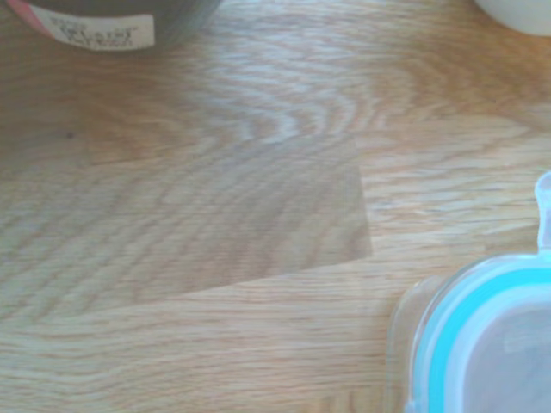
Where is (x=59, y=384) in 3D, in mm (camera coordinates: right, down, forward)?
(-78, 61, 182)

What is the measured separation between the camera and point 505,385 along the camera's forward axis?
21.8 centimetres

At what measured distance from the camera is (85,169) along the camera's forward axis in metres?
0.185

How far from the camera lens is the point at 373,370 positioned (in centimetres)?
20.9

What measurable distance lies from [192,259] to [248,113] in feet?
0.197

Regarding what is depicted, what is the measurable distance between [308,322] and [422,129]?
9.2 cm

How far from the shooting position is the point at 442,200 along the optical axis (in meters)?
0.217

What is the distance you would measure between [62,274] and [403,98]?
0.148 m

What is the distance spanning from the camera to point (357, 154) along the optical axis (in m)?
0.209

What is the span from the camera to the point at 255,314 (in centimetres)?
19.8

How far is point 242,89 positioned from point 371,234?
0.077 meters

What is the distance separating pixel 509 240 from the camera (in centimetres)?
22.4

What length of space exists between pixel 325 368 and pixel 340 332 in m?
0.015

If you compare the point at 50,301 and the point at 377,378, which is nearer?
the point at 50,301

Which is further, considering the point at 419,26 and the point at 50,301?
the point at 419,26

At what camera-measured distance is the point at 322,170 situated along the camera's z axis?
20.5cm

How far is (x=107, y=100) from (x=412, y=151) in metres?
0.121

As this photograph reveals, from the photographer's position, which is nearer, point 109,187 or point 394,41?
point 109,187

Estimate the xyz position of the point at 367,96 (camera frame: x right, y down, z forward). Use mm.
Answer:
(34, -46, 210)

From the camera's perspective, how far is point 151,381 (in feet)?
0.620

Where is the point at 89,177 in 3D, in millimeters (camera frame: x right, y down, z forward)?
(-69, -12, 186)
